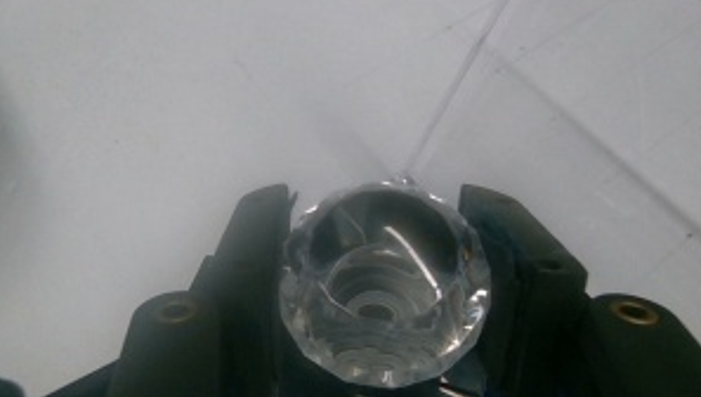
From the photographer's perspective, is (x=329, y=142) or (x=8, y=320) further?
(x=329, y=142)

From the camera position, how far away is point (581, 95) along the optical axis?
0.663 ft

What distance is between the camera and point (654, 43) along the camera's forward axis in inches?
8.54

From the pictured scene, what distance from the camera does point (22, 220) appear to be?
0.17 metres

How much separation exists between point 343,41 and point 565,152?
0.10 m

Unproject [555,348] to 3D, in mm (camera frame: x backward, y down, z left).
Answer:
(-79, 23, -32)

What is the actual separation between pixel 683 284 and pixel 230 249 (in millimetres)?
149

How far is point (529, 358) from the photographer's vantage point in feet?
0.26

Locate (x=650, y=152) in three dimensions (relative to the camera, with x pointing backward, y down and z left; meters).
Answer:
(-0.189, -0.017, -0.108)

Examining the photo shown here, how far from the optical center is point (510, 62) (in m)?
0.21

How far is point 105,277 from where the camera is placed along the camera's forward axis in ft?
0.53

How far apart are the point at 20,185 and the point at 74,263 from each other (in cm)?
4.0

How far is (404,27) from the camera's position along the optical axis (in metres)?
0.22

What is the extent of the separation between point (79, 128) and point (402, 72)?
0.13 m

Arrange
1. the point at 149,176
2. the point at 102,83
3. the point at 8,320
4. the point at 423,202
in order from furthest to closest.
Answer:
the point at 102,83 > the point at 149,176 > the point at 8,320 > the point at 423,202

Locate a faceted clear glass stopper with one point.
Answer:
(383,287)

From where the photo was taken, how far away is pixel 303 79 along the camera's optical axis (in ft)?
0.67

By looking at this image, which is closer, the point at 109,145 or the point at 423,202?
the point at 423,202
